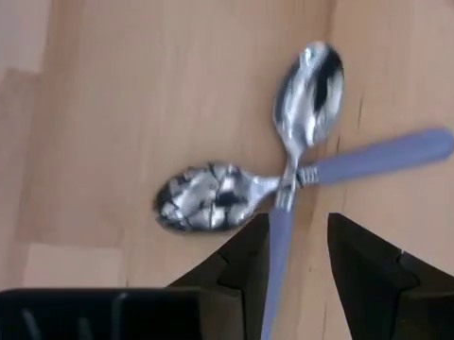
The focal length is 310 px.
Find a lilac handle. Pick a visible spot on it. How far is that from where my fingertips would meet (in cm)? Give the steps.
Where the fingertips would meet: at (303, 223), depth ~ 10.9 cm
Lilac handle: at (422, 147), depth ~ 17.0 cm
Ahead = object depth - fingertip depth = 17.0 - 10.9 = 6.1 cm
Right of the fingertips ~ 7.2 cm
Down from the fingertips ~ -3.2 cm
Total distance = sqrt(ahead**2 + right**2 + down**2) = sqrt(6.1**2 + 7.2**2 + (-3.2)**2) = 10.0 cm
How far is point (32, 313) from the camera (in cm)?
3.5
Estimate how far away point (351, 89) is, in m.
0.167
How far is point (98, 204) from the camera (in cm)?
14.6
